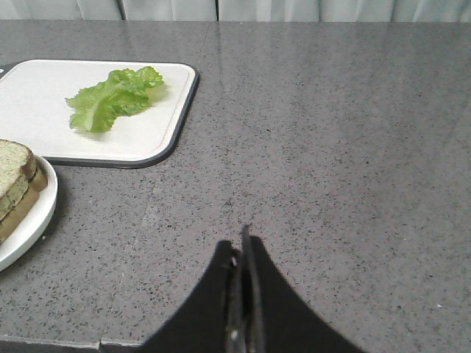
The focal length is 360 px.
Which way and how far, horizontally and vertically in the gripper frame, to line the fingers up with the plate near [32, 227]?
left: 7.9 in, down: 4.2 in
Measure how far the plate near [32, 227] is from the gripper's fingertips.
12.2 in
